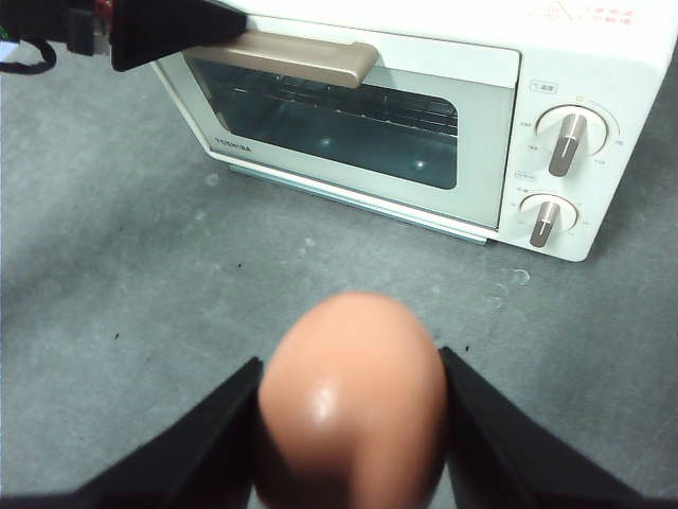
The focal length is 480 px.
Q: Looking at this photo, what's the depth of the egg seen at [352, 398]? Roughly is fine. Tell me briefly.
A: Its depth is about 9 cm.
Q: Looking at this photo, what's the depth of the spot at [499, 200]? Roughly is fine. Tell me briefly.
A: Its depth is about 34 cm.
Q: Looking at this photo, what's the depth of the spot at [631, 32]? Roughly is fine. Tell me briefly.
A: Its depth is about 22 cm.
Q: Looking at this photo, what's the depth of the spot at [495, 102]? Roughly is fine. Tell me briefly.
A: Its depth is about 27 cm.
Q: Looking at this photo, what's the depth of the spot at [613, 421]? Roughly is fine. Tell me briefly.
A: Its depth is about 32 cm.
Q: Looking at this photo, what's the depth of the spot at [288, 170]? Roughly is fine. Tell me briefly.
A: Its depth is about 45 cm.
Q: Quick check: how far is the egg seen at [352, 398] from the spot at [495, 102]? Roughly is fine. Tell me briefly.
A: Around 23 cm, point to point.
